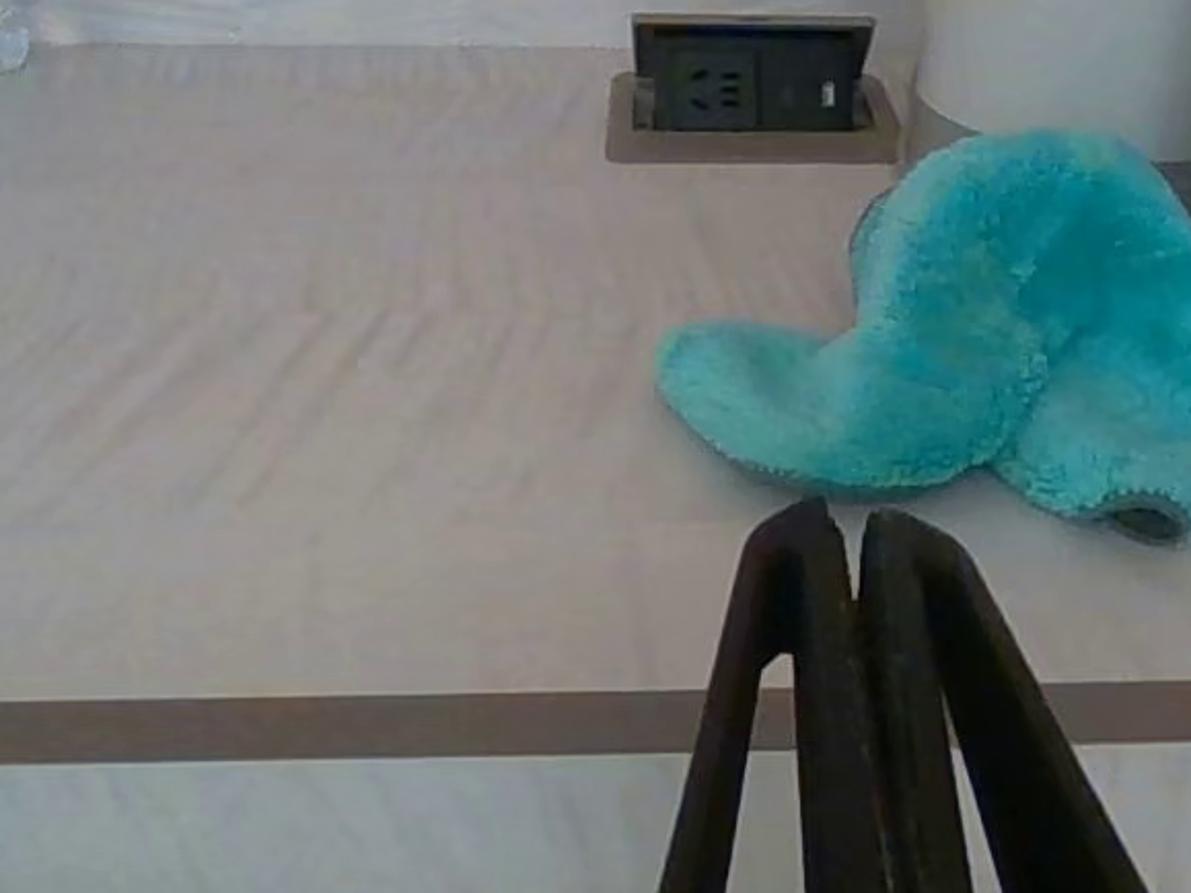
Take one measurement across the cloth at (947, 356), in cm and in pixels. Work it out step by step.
Real size ≈ 10.3 cm
Edges: (929, 488), (979, 137)
Size in pixels = √((979 − 929)² + (488 − 137)²) = 355 px
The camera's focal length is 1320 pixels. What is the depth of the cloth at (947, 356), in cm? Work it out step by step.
Depth = focal length × real size / size in pixels = 1320 × 10.3 / 355 = 38.3 cm
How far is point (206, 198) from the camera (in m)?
0.540
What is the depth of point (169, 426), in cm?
40.4
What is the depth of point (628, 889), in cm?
35.2
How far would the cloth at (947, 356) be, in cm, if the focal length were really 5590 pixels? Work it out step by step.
Depth = focal length × real size / size in pixels = 5590 × 10.3 / 355 = 162.2 cm
